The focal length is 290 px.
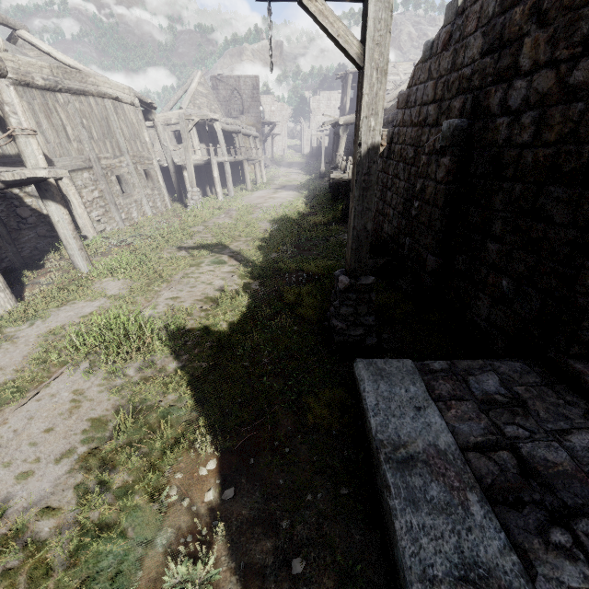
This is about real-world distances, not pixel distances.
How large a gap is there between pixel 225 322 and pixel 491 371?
4208 mm

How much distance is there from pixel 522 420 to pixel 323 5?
4.83m

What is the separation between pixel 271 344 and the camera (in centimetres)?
505

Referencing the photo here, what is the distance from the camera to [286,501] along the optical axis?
110 inches

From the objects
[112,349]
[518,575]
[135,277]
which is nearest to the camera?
[518,575]

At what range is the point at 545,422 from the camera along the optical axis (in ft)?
9.48

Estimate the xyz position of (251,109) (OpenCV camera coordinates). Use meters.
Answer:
(-5.54, -24.03, 38.16)

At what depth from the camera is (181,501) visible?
9.53ft

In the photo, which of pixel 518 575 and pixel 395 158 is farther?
pixel 395 158

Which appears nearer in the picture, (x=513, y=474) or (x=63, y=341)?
(x=513, y=474)

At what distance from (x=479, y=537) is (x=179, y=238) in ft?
34.2

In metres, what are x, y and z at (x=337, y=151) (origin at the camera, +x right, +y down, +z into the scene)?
(2.72, -9.09, 18.70)

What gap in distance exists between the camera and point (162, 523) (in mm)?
2662

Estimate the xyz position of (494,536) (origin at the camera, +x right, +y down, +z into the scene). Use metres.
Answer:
(1.36, 1.65, 2.01)

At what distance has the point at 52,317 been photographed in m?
5.66

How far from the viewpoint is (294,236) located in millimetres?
11523

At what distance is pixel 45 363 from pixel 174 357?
1968 millimetres

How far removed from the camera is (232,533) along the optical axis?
266cm

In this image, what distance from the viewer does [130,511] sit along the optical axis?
2.71m

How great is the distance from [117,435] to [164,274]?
472 centimetres

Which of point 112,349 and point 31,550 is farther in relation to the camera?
point 112,349

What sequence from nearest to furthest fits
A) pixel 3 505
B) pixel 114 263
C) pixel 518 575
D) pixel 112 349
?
pixel 518 575 < pixel 3 505 < pixel 112 349 < pixel 114 263

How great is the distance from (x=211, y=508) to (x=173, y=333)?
111 inches
